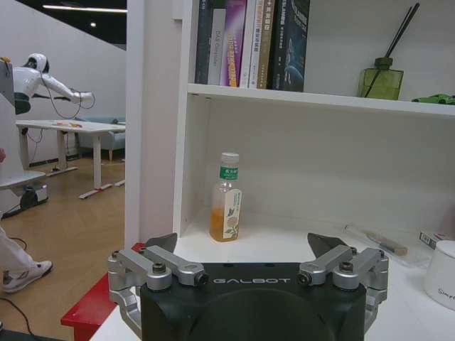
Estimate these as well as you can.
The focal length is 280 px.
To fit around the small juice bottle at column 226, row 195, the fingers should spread 2.6 in.
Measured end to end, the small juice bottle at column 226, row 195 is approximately 8.0 in.
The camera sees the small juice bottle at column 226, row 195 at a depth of 24.5 in.
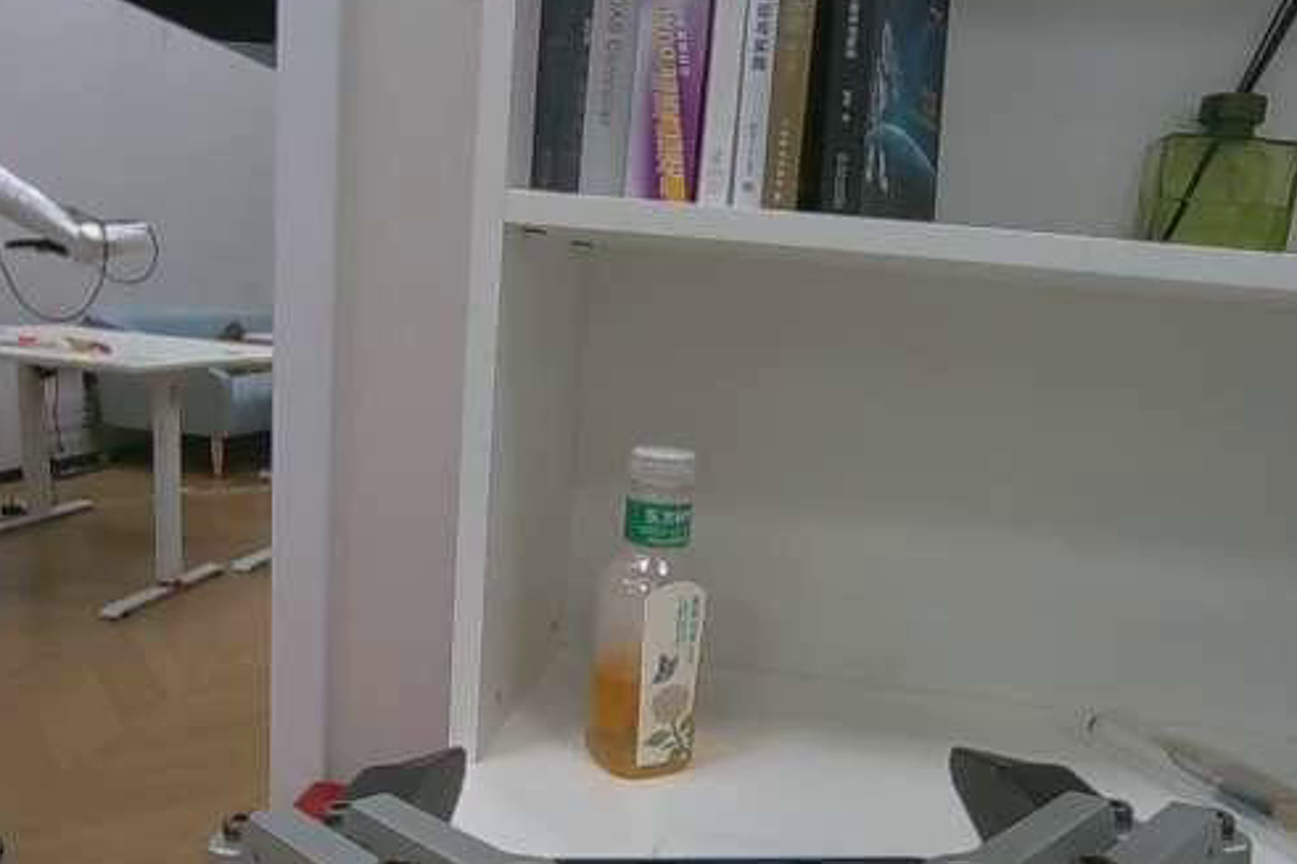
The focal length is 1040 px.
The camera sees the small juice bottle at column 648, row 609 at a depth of 24.5 in.
